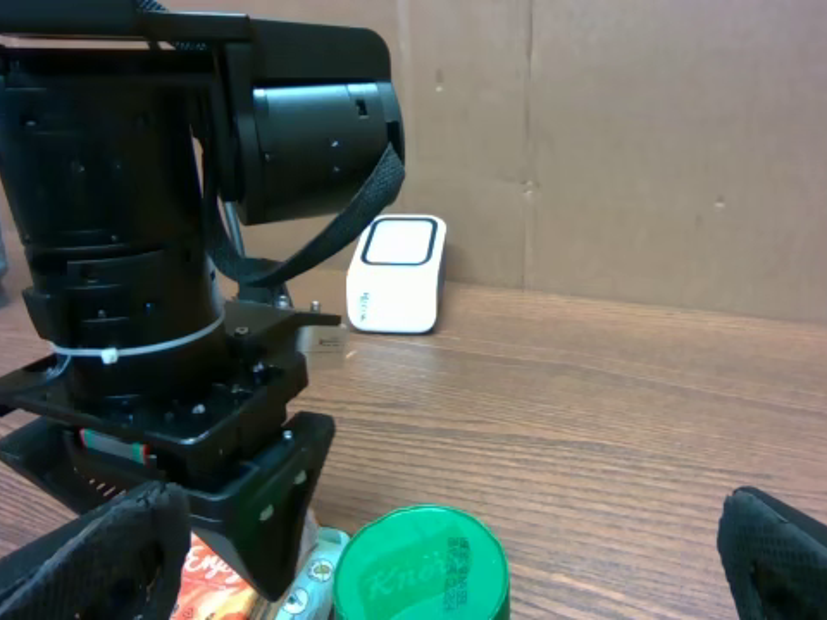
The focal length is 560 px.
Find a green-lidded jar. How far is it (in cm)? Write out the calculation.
Pixel: (422, 570)
Edge pixels: (340, 562), (505, 562)
Span in the image = 505 - 340 = 165 px
Physical span: about 6.2 cm
Distance from the camera = focal length * physical span / span in the image = 560 * 6.2 / 165 = 21.0 cm
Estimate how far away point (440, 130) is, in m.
0.615
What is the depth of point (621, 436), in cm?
40.4
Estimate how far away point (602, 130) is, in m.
0.554
